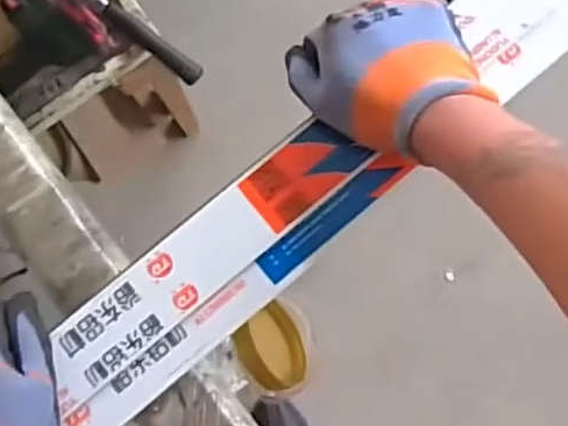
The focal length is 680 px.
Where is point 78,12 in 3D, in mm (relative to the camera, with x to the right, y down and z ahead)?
(-211, -207, 673)

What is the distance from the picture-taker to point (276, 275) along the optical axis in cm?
46.2

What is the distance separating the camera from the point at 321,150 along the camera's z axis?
0.465 metres

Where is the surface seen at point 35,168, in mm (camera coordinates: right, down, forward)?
(-196, -35, 520)

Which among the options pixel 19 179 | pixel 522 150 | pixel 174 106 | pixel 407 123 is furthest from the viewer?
pixel 174 106

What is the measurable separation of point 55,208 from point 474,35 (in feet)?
1.098

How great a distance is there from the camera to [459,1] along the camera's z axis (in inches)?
19.02

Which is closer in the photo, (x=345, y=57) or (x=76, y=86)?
(x=345, y=57)

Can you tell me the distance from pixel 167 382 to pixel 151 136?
76.6 cm

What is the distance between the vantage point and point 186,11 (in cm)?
149.1

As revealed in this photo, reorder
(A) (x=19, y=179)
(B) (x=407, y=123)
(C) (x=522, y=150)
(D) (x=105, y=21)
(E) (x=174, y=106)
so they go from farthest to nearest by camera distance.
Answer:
(E) (x=174, y=106)
(D) (x=105, y=21)
(A) (x=19, y=179)
(B) (x=407, y=123)
(C) (x=522, y=150)

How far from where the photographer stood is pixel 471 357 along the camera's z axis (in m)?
1.428

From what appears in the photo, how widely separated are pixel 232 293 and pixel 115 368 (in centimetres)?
9.0

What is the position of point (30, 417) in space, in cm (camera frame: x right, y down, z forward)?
(-15.3, 12.3, 40.9)

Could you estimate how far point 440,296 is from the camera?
1.416 metres

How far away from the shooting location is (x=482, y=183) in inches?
15.37

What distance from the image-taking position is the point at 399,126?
42.2cm

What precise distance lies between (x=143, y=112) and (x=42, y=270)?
1.854 ft

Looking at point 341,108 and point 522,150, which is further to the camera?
point 341,108

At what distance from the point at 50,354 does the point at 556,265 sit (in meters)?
0.303

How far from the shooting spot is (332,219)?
0.469m

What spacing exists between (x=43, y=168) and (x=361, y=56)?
0.870ft

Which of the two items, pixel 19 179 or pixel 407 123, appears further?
pixel 19 179
